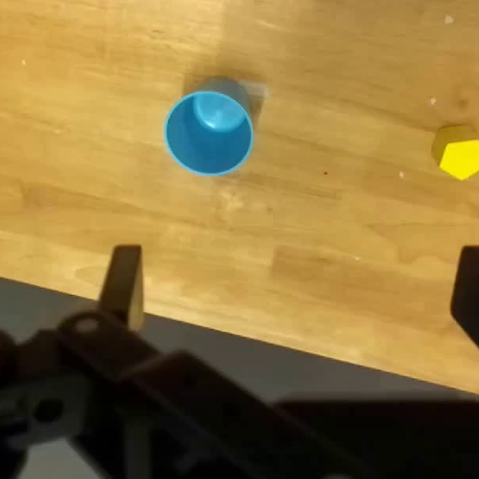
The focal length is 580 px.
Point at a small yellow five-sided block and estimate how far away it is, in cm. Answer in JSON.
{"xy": [464, 159], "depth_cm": 54.2}
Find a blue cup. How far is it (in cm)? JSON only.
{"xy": [209, 133], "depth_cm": 59.7}
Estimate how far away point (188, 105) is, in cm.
58.3
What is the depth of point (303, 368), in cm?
86.3
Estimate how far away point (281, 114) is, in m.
0.59
